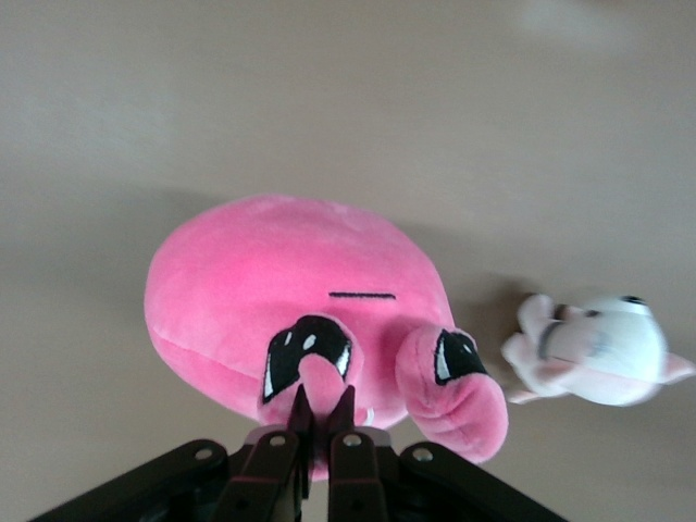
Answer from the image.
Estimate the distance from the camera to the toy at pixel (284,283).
19.4 centimetres.
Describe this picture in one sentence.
A black gripper reaches toward a bright pink plush toy with black markings, while a smaller white and pale pink plush animal lies to the right on a plain greyish-beige surface.
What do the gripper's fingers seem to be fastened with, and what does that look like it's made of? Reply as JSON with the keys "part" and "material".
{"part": "screws", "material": "metal"}
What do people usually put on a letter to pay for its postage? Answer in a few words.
A postage stamp
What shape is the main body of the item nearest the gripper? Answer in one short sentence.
It is a rounded, oval blob.
